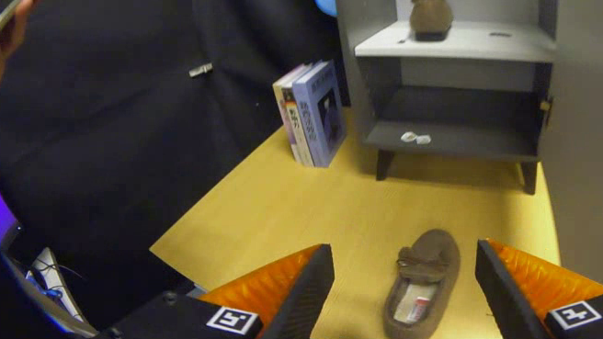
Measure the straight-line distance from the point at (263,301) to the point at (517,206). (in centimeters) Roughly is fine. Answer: about 53 centimeters
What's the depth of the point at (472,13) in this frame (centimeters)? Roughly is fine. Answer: about 51 centimeters
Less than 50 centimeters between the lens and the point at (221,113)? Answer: no
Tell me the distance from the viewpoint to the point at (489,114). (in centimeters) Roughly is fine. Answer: about 53 centimeters
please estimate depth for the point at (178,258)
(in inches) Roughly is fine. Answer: about 25 inches
